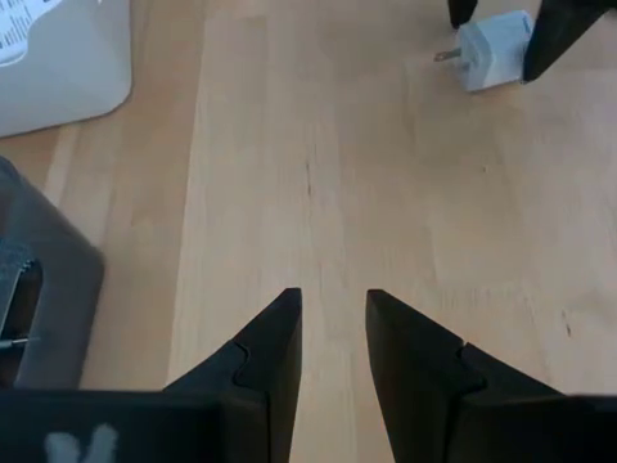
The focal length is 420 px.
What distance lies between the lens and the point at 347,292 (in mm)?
214

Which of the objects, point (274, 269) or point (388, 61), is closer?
point (274, 269)

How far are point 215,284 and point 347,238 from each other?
0.075 metres

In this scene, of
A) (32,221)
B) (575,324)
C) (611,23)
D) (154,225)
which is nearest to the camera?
(32,221)

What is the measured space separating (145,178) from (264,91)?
93 mm

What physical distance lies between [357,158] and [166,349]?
148mm

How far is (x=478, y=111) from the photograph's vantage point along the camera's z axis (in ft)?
0.828

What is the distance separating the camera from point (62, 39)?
0.721 ft

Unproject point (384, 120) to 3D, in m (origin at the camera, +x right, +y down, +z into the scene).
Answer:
(0.046, -0.068, 0.255)

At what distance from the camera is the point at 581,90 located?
0.252 m

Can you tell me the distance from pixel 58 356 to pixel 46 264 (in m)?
0.044

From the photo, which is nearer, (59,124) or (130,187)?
(130,187)

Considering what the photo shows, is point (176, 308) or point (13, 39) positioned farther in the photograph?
point (13, 39)

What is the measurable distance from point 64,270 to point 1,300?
1.54 inches

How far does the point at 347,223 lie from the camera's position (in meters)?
0.229

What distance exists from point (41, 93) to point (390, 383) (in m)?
0.266

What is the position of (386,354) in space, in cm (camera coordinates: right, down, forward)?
(1.6, 2.5, 8.6)

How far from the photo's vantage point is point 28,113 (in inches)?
10.18

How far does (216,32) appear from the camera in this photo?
297mm

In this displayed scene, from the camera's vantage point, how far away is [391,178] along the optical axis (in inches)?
9.39

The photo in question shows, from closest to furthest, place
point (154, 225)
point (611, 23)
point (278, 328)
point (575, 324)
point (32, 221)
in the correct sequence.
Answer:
point (278, 328) → point (32, 221) → point (575, 324) → point (154, 225) → point (611, 23)

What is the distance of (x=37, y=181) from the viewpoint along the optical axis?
0.258 metres

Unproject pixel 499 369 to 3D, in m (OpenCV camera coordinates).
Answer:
(0.029, 0.021, 0.064)
